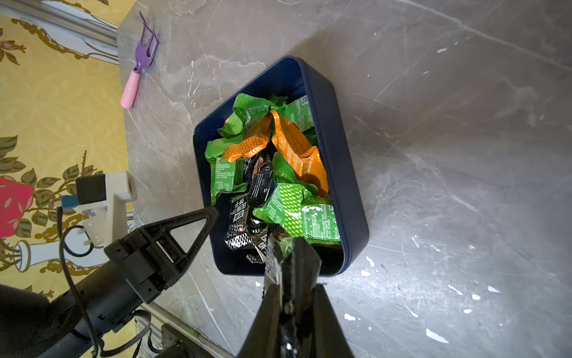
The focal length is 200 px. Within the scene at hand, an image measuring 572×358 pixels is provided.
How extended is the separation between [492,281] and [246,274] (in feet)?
0.751

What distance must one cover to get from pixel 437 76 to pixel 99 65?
85.4 cm

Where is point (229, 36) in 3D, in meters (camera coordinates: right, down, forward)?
(-0.094, -0.205, 0.308)

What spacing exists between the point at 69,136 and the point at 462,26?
82.5cm

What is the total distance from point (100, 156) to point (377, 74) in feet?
2.473

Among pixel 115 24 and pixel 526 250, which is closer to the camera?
pixel 526 250

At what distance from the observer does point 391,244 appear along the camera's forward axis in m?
0.193

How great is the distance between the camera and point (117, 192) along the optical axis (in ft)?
0.768

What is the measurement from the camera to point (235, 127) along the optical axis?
0.232 m

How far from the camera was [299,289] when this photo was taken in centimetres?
8.1

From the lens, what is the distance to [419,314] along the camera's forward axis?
0.598 feet

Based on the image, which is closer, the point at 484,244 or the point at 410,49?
the point at 484,244

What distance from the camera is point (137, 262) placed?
19.6 cm

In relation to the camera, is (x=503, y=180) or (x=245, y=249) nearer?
(x=503, y=180)

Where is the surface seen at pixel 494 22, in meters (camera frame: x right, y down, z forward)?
(0.149, -0.107, 0.146)

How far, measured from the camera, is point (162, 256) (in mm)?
216

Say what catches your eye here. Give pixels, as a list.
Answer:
- black cookie packet [273,262]

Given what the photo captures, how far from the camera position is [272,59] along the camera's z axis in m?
0.264
